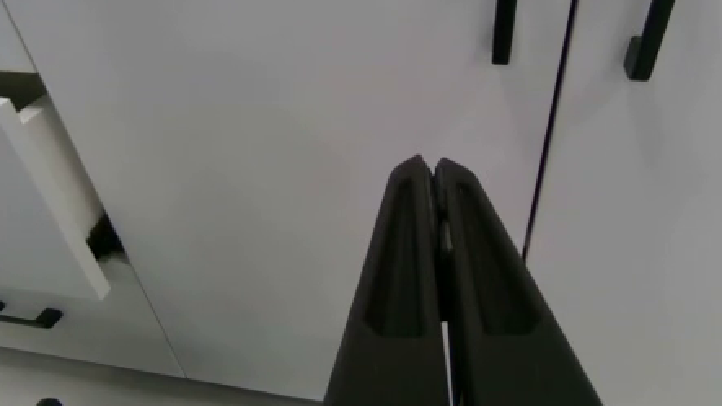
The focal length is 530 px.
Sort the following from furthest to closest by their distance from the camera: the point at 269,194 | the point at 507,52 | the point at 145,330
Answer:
the point at 145,330
the point at 269,194
the point at 507,52

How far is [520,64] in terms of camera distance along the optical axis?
0.30 metres

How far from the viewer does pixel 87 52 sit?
0.38 metres

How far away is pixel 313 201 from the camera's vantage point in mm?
418

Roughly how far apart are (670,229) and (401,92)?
203 mm

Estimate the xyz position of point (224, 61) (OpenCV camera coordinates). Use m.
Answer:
(-0.089, -0.093, 0.355)

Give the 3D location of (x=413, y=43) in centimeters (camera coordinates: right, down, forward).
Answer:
(3.1, -9.4, 31.0)

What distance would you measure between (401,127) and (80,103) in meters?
0.25

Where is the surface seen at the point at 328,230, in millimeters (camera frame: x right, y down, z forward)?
(-25, 23, 437)

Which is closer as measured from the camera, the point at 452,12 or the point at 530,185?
the point at 452,12

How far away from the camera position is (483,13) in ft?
0.94

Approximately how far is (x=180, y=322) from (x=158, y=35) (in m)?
0.34

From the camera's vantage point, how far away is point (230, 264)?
50.1 centimetres

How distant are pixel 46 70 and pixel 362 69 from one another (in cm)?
24.2

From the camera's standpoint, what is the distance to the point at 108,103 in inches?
16.04

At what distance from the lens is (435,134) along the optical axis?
1.143 feet

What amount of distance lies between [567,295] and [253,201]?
0.26 m

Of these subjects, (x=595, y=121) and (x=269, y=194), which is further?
(x=269, y=194)

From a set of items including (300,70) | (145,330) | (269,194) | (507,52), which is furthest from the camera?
(145,330)

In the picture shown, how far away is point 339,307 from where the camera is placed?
50.2 centimetres

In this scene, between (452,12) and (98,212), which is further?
(98,212)

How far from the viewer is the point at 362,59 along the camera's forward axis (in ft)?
1.07

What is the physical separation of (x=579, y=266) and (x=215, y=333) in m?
0.39
